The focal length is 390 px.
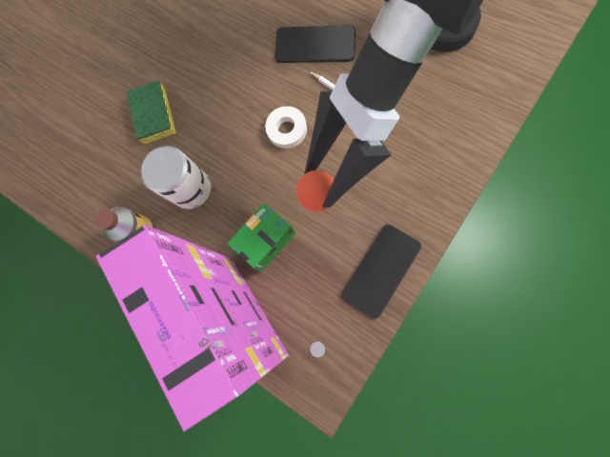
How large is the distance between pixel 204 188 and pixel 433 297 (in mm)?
1046

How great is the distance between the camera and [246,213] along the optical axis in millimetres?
673

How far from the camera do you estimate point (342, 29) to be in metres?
0.711

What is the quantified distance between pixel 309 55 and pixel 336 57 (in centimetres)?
5.0

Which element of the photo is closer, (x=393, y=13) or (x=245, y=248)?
(x=393, y=13)

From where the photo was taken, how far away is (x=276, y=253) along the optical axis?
648mm

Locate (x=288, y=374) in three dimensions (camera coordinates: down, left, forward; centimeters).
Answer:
(22.9, 2.6, 61.5)

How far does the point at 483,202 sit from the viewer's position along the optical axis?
147.1 cm

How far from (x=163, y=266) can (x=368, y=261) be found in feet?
1.139

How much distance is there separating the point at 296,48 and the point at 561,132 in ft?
4.113

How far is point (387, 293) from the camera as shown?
2.012ft

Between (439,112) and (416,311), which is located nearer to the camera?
(439,112)

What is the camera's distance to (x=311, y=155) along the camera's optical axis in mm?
523

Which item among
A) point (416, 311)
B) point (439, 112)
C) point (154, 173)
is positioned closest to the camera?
point (154, 173)

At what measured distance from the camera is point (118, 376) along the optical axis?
4.925 feet

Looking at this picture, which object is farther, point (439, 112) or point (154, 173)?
point (439, 112)

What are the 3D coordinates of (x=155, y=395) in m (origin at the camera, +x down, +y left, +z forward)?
(0.626, 0.558, 1.472)

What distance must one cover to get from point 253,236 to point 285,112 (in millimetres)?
231

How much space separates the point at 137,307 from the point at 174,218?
0.341m

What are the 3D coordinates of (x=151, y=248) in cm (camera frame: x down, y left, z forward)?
(1.9, 14.7, 37.6)

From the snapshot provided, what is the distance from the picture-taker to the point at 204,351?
35.1 centimetres

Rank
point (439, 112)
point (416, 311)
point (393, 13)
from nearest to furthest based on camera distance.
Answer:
1. point (393, 13)
2. point (439, 112)
3. point (416, 311)

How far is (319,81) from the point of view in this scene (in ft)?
2.294
